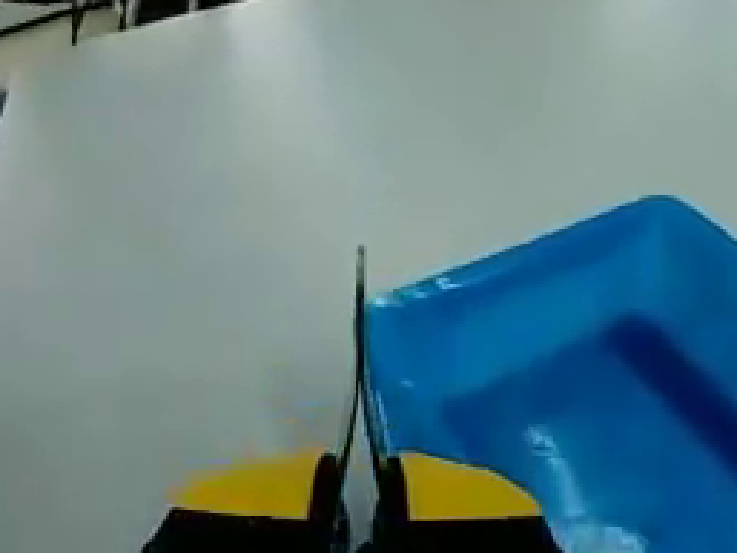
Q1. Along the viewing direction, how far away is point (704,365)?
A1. 186 mm or so.

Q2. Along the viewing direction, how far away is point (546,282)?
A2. 186 mm or so.

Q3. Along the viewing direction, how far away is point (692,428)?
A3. 177 mm or so.

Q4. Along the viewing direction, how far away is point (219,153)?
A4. 350 mm or so.

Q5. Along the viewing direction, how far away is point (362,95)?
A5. 399 mm or so.

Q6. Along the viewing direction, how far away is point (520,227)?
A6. 275 mm or so.

